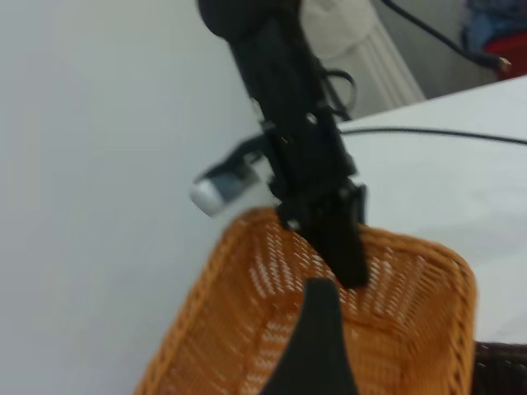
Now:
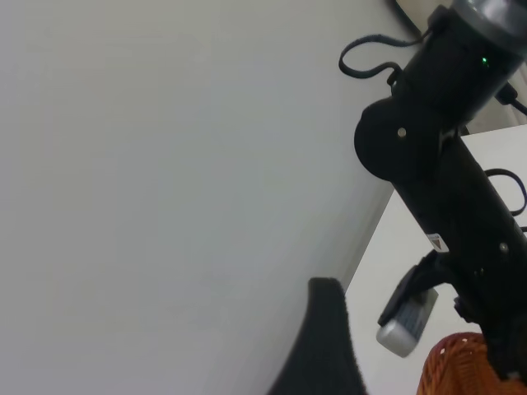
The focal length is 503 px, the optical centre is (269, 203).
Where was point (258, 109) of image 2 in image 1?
[132, 106]
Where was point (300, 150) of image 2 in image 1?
[181, 146]
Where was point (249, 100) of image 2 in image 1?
[120, 97]
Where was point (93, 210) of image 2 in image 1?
out of view
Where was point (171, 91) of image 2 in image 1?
[27, 89]
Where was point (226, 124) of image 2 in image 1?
[96, 123]
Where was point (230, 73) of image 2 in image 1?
[96, 68]
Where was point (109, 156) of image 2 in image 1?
out of view
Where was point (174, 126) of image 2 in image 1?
[34, 127]
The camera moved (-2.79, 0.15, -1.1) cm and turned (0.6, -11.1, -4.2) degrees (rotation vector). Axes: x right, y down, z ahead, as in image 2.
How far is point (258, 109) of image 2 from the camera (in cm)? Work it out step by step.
Match in image 1: (132, 106)
Lens distortion: small
Without the rotation = (132, 106) rotated by (-0.6, 11.1, 4.2) degrees = (240, 108)
Parallax in x = 240 − 258 = -18 px
Pixels from centre = 240 − 269 = -29 px
Depth = (focal length × move right − pixels from centre × move ahead) ÷ parallax = (503 × (-2.79) − (-29) × (-1.1)) ÷ (-18) = (-1403.37 − 31.9) ÷ (-18) = -1435.27 ÷ (-18) = 79.7 cm
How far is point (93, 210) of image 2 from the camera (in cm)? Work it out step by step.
Match in image 1: out of view, so can't triangulate
Estimated depth ≈ 61.1 cm
